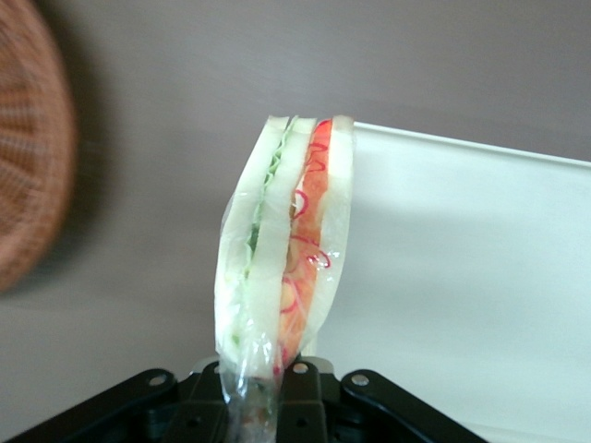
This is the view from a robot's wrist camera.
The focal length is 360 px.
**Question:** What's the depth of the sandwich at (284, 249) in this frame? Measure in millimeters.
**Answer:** Roughly 124 millimeters from the viewpoint.

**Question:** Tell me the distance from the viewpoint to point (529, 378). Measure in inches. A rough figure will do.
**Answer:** Somewhere near 12 inches.

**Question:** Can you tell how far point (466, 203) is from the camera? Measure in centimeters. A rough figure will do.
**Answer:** Approximately 28 centimeters.

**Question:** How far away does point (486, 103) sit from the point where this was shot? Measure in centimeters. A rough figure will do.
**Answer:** Maybe 27 centimeters.

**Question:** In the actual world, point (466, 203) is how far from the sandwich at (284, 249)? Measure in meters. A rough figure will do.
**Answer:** ~0.21 meters

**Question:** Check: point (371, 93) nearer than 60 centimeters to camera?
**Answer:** yes

